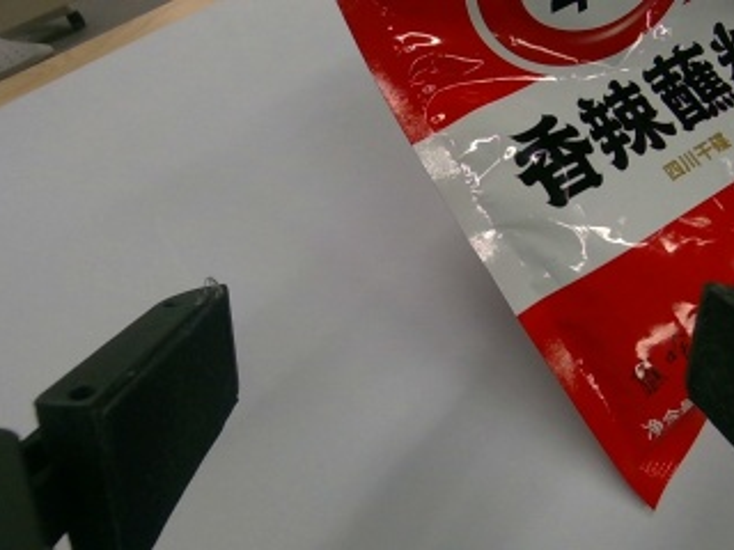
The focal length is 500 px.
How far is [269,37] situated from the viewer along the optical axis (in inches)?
13.58

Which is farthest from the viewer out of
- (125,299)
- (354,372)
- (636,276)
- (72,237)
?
(72,237)

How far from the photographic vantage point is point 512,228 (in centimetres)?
14.1

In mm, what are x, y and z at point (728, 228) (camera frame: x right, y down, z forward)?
(111, -15, 144)

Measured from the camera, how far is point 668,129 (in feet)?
0.486

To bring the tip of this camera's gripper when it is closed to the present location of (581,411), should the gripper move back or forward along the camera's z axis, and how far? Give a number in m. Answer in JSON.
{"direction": "forward", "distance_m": 0.028}

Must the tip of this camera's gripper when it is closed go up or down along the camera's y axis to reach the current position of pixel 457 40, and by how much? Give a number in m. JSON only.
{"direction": "up", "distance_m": 0.078}

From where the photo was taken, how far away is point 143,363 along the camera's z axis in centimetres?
7.0

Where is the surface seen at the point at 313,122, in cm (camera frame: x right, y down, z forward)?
(-2.9, -8.4, 27.8)

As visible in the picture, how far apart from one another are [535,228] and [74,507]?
122mm

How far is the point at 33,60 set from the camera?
1.552m

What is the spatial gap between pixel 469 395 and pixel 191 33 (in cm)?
33.3

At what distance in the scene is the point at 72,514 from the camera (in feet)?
0.208

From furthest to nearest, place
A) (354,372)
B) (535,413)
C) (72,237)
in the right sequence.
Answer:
(72,237) > (354,372) > (535,413)

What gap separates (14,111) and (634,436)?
0.392 m

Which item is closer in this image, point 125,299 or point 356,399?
point 356,399

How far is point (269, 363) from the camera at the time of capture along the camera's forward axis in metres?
0.191

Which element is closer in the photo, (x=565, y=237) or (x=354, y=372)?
(x=565, y=237)

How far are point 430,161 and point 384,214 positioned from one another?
0.278ft

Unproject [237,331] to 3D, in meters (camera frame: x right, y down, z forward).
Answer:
(-0.051, 0.022, 0.202)

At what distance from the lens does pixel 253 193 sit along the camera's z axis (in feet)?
0.821

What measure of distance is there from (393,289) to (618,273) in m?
0.087

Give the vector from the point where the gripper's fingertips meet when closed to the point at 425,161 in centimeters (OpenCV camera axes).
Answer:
(-0.2, -4.0, 3.0)

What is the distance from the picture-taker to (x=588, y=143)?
0.146 meters

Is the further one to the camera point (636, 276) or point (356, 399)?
point (356, 399)

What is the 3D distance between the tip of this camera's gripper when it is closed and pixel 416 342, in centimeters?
7.5

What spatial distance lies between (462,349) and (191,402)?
11.8 centimetres
